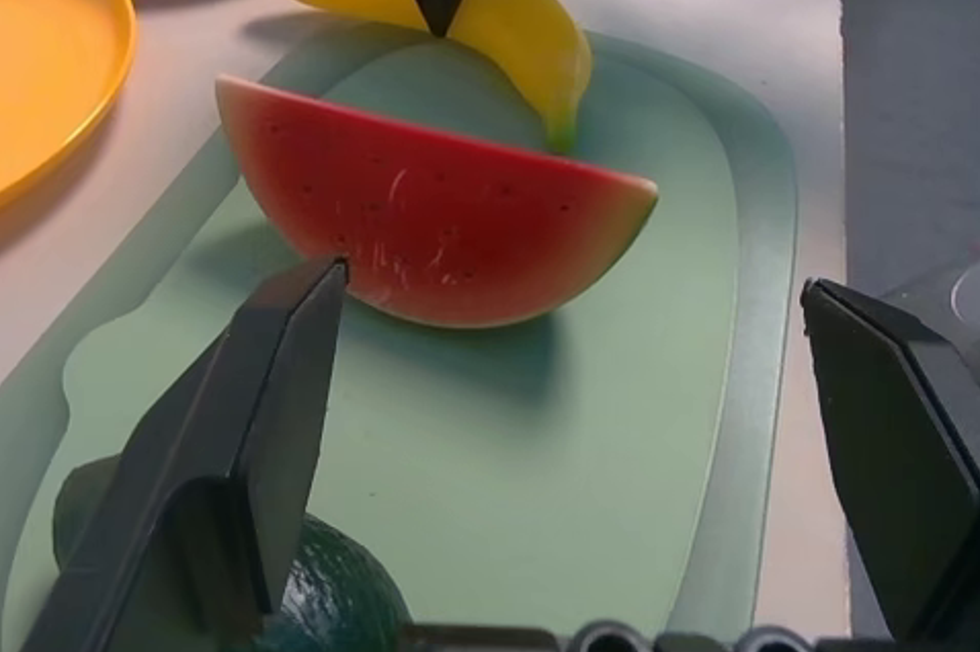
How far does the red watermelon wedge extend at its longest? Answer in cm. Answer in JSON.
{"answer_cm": 10.7}
